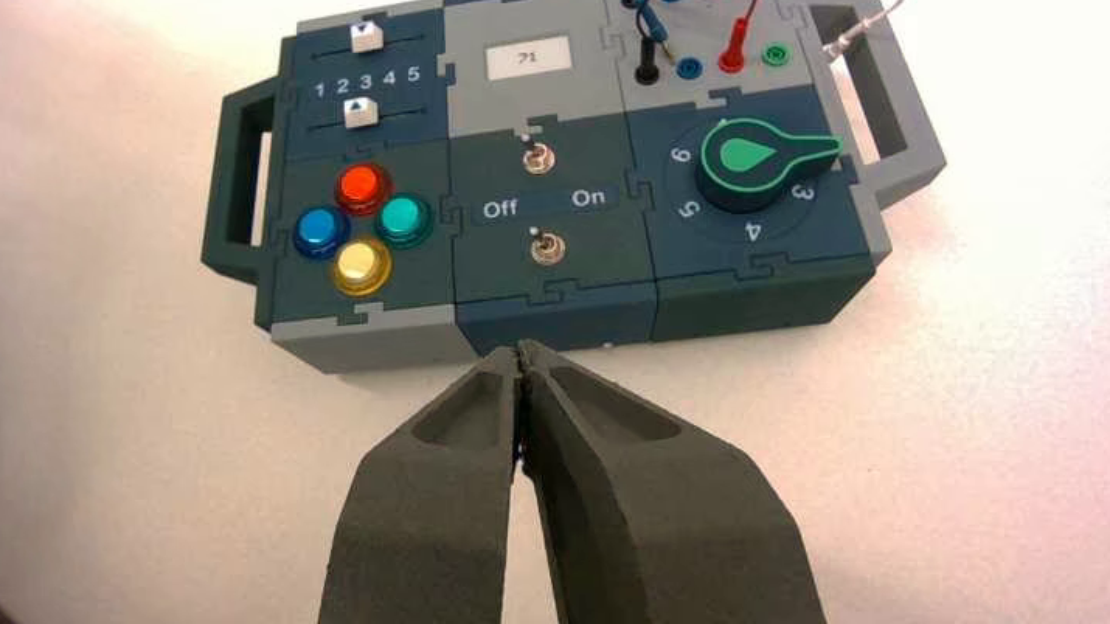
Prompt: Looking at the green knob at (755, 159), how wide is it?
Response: 5.5 centimeters

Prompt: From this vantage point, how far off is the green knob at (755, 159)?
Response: 32.1 centimeters

